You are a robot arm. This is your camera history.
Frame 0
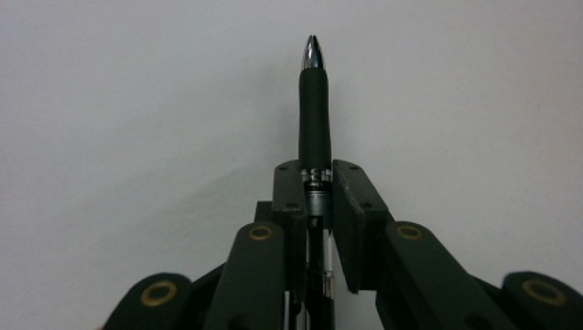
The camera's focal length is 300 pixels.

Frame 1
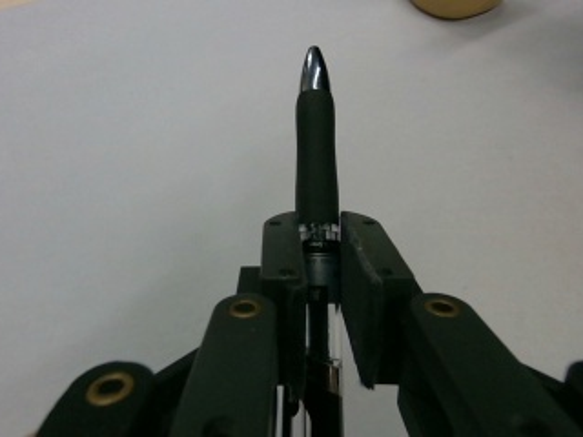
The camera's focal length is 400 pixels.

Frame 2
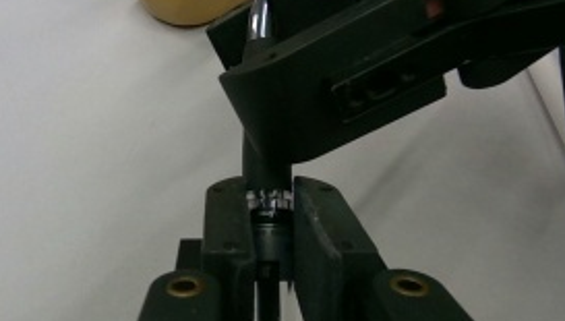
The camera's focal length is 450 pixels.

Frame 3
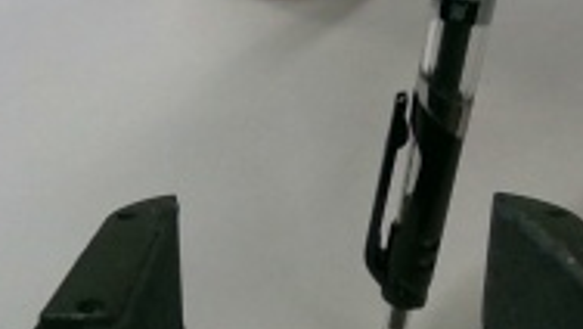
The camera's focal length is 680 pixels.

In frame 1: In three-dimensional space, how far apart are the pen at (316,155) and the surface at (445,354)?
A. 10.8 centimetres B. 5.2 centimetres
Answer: B
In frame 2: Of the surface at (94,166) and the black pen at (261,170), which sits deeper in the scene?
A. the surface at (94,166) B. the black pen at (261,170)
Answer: A
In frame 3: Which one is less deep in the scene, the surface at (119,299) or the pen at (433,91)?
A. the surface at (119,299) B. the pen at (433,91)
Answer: A
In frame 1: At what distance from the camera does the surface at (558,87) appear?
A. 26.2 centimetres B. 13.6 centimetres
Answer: A
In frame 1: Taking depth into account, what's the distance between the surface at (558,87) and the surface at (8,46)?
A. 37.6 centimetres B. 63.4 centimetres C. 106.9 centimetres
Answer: A
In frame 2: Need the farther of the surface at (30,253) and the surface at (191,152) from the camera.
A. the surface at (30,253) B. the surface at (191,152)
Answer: B
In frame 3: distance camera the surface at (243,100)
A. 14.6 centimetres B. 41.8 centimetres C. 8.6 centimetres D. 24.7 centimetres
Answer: D
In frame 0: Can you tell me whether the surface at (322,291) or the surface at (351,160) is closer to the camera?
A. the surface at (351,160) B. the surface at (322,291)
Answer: B
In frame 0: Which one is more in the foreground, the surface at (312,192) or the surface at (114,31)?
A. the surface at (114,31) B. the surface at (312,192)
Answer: B
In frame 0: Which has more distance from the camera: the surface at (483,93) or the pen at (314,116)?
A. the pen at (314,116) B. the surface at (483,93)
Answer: B
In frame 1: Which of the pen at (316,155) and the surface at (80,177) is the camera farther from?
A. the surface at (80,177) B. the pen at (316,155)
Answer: A
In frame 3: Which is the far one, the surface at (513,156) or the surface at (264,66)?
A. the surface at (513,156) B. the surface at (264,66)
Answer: B
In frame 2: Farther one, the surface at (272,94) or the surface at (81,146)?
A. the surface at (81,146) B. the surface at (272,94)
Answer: A
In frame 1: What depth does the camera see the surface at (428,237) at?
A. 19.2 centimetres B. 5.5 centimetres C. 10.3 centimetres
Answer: A
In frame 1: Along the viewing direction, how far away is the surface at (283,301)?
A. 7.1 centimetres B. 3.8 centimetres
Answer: A
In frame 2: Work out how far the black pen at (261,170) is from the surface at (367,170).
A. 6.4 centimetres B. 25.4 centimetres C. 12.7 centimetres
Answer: C
